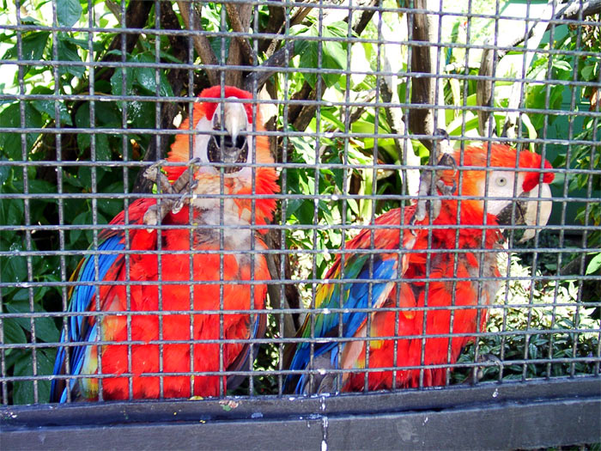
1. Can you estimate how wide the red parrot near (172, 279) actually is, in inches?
8.1 in.
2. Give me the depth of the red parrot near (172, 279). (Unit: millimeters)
908 mm.
